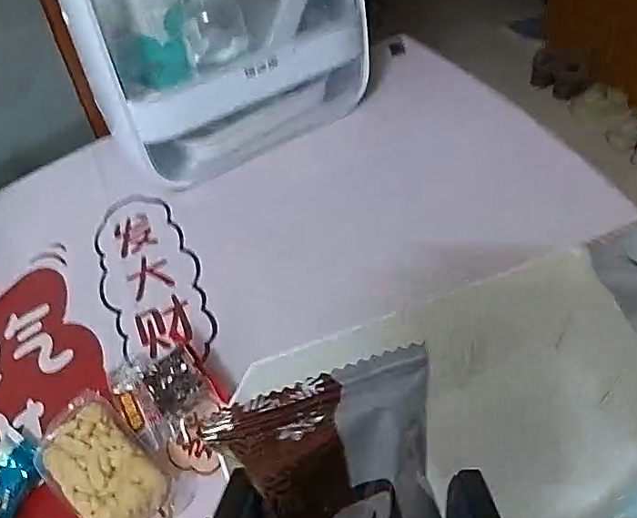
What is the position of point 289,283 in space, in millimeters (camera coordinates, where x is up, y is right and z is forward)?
(-19, -22, 431)

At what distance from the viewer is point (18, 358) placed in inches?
16.43

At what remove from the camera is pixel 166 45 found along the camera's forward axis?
447 mm

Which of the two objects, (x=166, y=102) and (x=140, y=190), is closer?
(x=166, y=102)

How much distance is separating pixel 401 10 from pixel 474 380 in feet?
7.999

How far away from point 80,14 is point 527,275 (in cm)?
36.8

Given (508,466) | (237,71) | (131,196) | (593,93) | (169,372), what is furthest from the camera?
(593,93)

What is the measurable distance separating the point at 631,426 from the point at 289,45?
15.84 inches

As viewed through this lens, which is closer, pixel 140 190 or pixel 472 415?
pixel 472 415

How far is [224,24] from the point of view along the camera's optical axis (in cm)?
45.0

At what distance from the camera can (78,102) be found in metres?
0.621

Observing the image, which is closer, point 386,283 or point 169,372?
point 169,372

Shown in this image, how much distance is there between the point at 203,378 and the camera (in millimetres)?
359

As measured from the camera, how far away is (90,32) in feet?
1.260

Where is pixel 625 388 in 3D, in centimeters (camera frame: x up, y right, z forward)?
(-7.5, 19.1, 30.4)

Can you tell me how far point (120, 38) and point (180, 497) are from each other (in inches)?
13.96

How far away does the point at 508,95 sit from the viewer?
73.67 inches

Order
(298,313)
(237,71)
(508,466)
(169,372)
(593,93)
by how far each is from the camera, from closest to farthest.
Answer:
1. (508,466)
2. (169,372)
3. (298,313)
4. (237,71)
5. (593,93)

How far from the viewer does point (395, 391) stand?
4.07 inches

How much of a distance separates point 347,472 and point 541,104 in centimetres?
197.1

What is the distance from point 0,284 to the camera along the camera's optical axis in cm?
48.1

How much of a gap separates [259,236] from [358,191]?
96 mm

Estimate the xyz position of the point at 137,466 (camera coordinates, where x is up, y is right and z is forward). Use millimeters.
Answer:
(-124, -112, 314)
